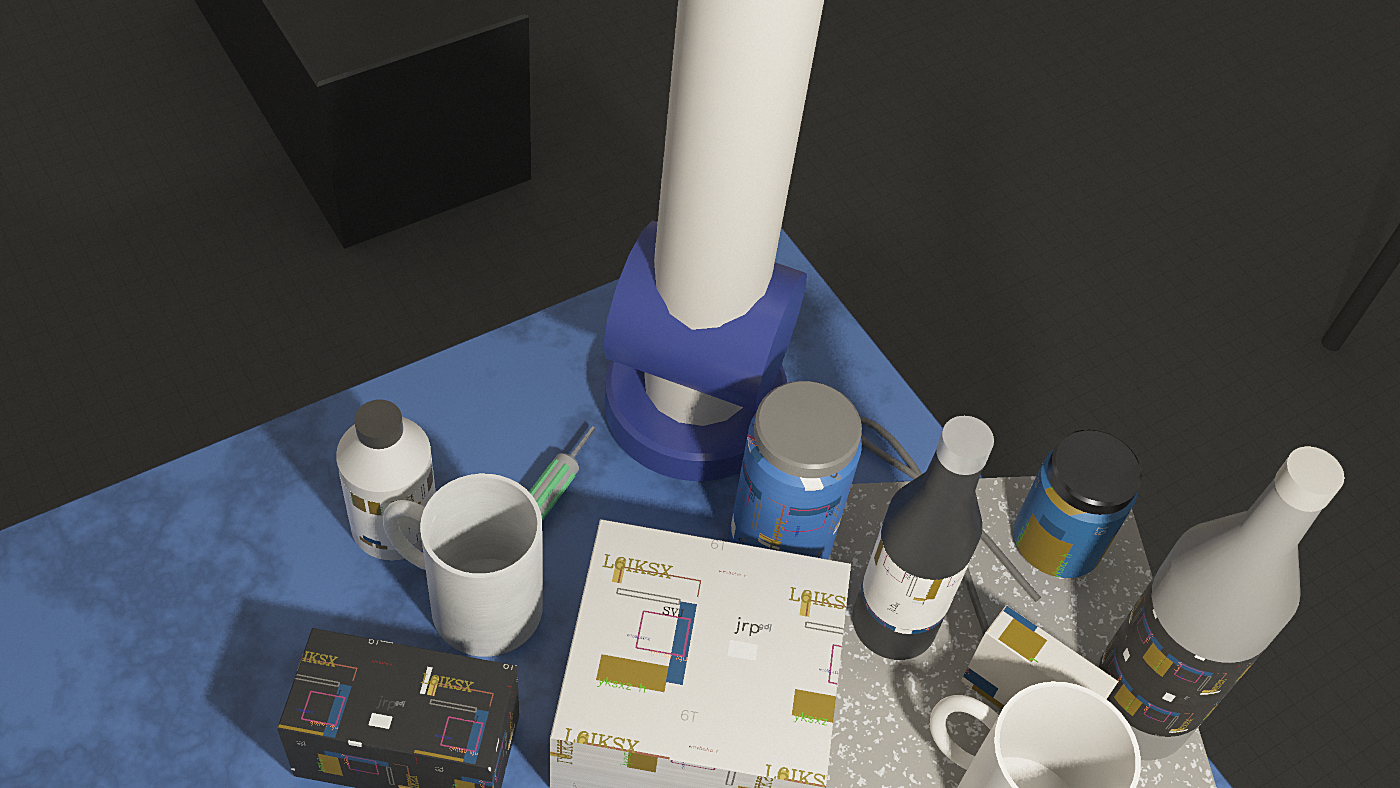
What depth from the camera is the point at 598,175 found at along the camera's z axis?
2287 mm

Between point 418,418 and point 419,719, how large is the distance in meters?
0.284

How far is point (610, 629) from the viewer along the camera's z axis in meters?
0.956

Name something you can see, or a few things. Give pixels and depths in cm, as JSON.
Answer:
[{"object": "bottle", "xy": [924, 546], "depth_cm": 93.5}, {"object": "jar", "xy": [797, 470], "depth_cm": 96.0}]

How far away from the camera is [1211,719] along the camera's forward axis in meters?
1.849

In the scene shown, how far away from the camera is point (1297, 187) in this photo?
2.391 m

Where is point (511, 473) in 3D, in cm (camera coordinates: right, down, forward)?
(-13.8, 5.8, 111.6)

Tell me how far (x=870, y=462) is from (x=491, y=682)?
13.91 inches

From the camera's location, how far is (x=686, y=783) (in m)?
0.937

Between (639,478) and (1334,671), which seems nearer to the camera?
(639,478)

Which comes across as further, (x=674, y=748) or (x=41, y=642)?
(x=41, y=642)

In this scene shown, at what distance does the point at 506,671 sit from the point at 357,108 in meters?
1.209

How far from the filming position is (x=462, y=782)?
932 millimetres

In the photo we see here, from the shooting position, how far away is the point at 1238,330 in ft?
7.254

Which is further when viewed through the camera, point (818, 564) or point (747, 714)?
point (818, 564)

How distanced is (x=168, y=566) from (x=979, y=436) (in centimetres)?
56.0

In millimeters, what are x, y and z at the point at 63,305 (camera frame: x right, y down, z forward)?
(-862, -120, 2070)

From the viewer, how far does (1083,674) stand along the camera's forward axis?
97.3 cm
